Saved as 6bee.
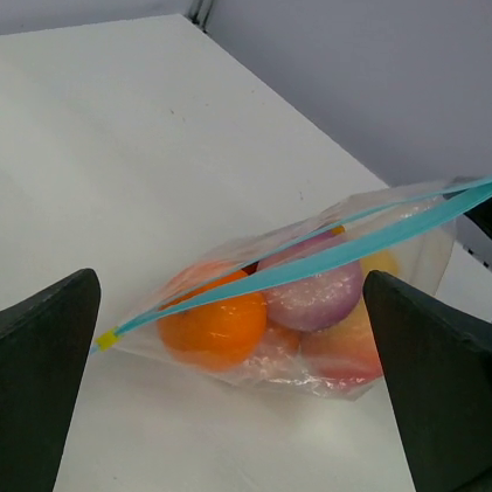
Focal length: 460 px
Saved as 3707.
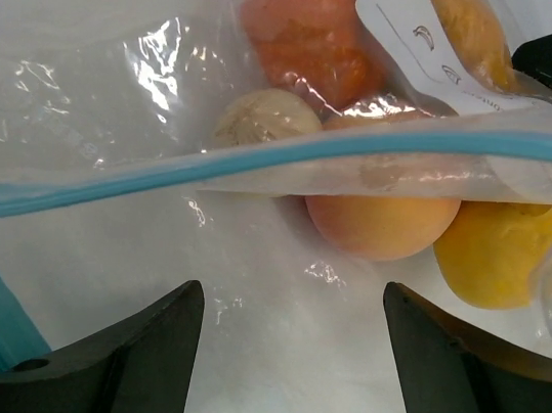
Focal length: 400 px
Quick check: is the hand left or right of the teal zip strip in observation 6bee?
left
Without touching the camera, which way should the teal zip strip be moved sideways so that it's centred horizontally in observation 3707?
right
